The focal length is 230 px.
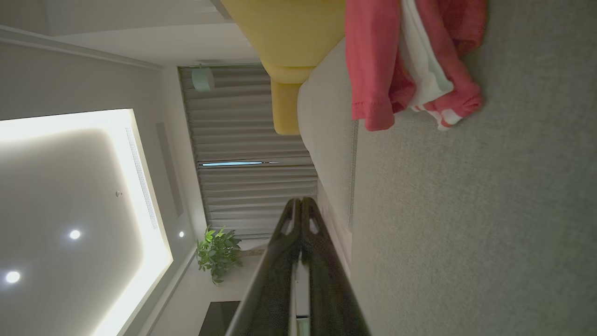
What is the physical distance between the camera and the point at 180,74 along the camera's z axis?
3.326 metres

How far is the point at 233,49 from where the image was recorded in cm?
234.4

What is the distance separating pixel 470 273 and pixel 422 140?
0.344 ft

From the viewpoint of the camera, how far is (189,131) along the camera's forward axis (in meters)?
3.609

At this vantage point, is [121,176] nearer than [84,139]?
No

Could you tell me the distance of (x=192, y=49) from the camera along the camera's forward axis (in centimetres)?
225.6

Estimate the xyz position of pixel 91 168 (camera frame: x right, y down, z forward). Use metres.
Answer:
(-2.177, -0.185, 2.337)

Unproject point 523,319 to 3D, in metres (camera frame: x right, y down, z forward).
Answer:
(0.117, 0.069, 0.112)

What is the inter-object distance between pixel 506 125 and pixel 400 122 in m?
0.110

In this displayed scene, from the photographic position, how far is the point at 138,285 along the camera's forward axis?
9.558ft

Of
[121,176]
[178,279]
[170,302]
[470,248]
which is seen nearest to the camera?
[470,248]

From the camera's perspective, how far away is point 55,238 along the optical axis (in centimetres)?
192.8

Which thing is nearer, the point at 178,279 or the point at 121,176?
the point at 121,176

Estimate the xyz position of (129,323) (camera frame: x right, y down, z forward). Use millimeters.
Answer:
(-1881, 1519, 2463)

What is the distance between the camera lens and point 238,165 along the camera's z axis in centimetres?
386.8

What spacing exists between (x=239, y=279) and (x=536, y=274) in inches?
146.00

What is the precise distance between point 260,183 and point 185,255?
70.68 inches

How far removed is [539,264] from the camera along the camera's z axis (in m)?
0.104

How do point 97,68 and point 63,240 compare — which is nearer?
point 63,240

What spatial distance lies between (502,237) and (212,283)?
3767mm

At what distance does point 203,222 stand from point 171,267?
931 mm

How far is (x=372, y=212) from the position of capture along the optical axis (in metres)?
0.302

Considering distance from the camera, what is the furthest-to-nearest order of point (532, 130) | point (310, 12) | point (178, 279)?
point (178, 279), point (310, 12), point (532, 130)
